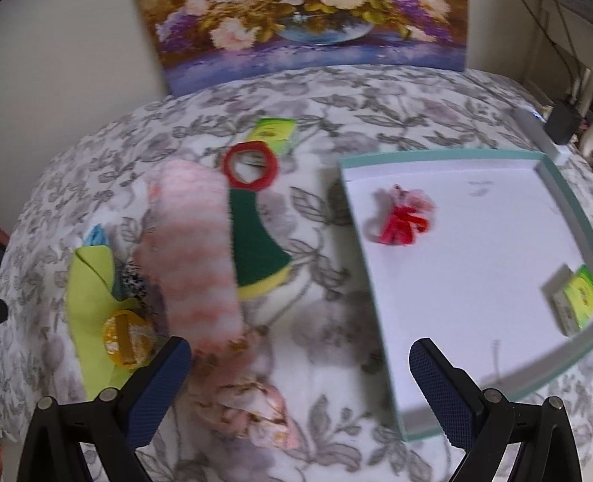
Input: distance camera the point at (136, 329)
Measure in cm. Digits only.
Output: 18.9
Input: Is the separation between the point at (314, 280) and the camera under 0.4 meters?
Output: Yep
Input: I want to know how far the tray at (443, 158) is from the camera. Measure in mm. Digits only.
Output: 233
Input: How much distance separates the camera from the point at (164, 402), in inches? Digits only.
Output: 2.9
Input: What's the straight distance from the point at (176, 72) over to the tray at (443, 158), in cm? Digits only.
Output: 48.6
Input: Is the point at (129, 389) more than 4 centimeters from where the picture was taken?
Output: Yep
